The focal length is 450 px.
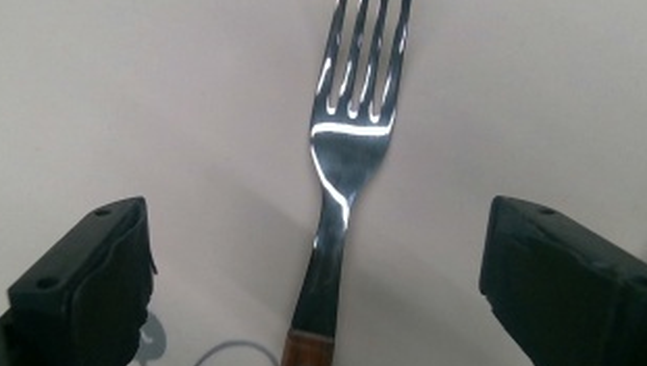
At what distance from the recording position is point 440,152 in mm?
142

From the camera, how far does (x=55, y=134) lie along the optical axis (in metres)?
0.14

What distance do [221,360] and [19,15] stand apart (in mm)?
138

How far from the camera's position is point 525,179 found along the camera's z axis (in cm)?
14.0

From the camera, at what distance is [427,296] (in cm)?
13.5

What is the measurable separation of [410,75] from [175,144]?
0.08 m

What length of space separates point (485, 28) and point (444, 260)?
0.243ft

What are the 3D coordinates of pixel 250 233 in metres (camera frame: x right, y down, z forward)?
(-0.023, 0.016, 0.138)

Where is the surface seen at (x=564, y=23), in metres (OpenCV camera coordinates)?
(0.074, -0.049, 0.148)

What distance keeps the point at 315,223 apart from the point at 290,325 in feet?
0.10

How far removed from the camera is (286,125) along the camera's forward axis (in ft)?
0.47

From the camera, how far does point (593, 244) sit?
7.8cm

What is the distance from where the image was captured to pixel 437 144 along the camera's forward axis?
0.467 feet

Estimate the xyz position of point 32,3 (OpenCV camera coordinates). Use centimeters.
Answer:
(-10.3, -6.4, 15.1)

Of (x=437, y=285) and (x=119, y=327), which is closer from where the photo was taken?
(x=119, y=327)

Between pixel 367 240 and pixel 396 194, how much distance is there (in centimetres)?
1.6

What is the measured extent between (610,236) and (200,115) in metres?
0.13

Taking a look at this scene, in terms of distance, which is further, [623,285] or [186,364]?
[186,364]

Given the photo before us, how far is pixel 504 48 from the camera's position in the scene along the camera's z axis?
0.15 metres

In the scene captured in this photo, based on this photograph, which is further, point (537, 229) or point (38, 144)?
point (38, 144)

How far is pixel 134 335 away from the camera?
0.261 feet
